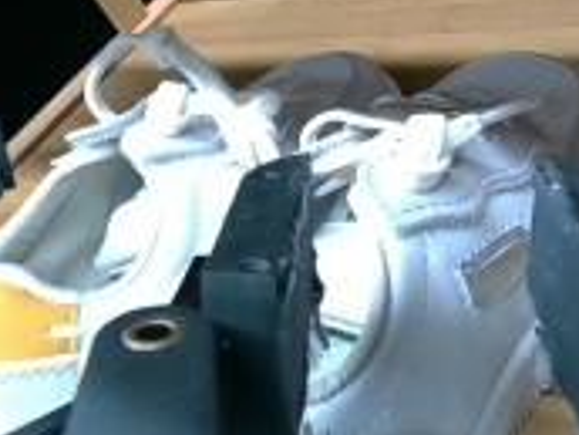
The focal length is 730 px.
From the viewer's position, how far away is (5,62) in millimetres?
1125

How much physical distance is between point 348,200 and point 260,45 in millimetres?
249

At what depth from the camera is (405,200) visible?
10.6 cm

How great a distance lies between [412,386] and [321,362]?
0.012 m

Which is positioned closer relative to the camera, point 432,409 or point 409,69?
point 432,409

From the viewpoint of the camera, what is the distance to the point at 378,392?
0.301 ft

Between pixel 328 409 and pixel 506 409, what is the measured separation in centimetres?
2.9

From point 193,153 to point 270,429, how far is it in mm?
82

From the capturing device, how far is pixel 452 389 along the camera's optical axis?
96 mm

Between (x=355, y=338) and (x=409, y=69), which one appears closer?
(x=355, y=338)

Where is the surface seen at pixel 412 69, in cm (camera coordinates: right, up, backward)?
(4.8, 5.8, -27.9)

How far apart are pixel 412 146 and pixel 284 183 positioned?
2.6 centimetres

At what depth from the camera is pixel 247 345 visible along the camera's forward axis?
73 mm

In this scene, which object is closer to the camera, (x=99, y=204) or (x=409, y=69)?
(x=99, y=204)

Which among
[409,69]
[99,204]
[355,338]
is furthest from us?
[409,69]

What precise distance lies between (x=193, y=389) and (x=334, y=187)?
56 mm

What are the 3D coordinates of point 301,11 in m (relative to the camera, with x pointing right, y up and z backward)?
(0.006, 0.100, -0.351)

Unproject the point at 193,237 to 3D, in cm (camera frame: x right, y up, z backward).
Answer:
(-1.6, -0.3, -13.0)

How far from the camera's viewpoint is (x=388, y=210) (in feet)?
0.339

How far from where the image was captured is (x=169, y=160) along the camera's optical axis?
14.9 centimetres

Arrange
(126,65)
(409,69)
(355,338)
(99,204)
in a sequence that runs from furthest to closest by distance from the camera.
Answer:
(126,65) > (409,69) > (99,204) > (355,338)

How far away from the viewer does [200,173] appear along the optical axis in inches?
5.54

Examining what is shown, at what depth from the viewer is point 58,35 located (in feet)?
3.864
